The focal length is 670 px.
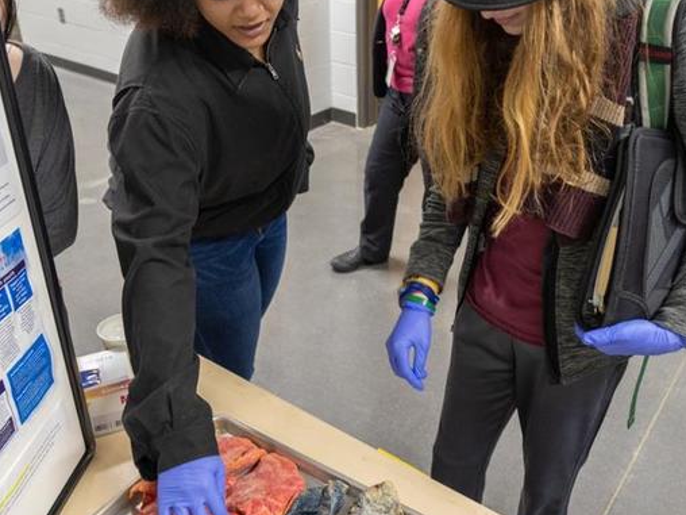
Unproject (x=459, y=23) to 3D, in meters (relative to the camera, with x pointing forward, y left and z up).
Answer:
(0.87, -0.16, 0.31)

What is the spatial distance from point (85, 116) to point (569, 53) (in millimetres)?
3771

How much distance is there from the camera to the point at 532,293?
3.35ft

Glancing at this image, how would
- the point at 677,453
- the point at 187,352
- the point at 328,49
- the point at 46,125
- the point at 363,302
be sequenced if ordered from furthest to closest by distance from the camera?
the point at 328,49 > the point at 363,302 > the point at 677,453 > the point at 46,125 > the point at 187,352

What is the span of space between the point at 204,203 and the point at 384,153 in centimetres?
136

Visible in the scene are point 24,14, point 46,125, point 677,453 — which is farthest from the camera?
point 24,14

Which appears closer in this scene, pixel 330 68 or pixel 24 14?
pixel 330 68

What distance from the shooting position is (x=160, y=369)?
0.84 m

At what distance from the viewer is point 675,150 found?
84 centimetres

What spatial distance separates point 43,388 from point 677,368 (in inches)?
74.3

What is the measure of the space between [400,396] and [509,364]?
36.7 inches

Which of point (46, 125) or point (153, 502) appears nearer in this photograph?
point (153, 502)

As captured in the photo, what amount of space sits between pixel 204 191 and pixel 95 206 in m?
2.26

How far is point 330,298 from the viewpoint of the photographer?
2455 mm

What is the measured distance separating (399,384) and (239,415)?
1.10 metres

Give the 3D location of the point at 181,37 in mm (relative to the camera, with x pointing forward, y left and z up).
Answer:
(922, 221, 304)

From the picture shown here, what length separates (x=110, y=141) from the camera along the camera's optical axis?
36.3 inches

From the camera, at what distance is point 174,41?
0.92 m

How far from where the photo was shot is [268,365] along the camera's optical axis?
2.15 m

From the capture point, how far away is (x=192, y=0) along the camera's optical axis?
2.91 ft

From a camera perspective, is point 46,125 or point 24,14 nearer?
point 46,125

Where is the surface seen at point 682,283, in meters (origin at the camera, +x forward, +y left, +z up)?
(0.89, -0.47, -0.04)

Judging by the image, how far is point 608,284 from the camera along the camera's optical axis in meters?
0.89
